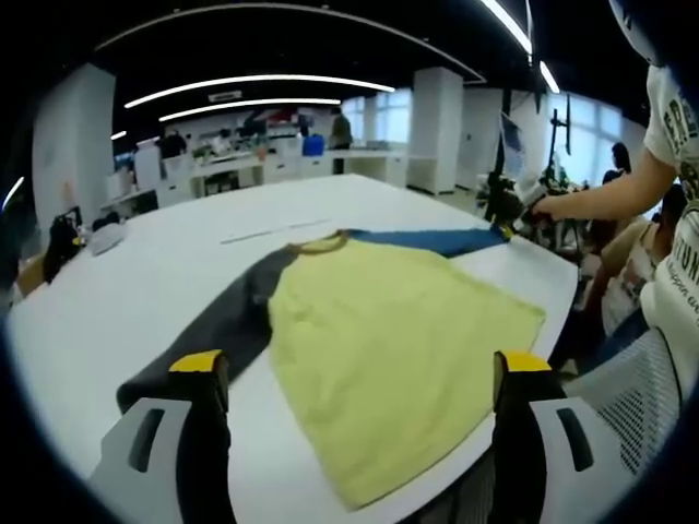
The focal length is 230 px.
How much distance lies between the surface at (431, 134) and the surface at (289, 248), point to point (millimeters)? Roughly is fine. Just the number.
4250
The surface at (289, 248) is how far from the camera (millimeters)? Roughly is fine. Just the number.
456
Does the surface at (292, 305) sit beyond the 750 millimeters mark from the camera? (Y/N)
N
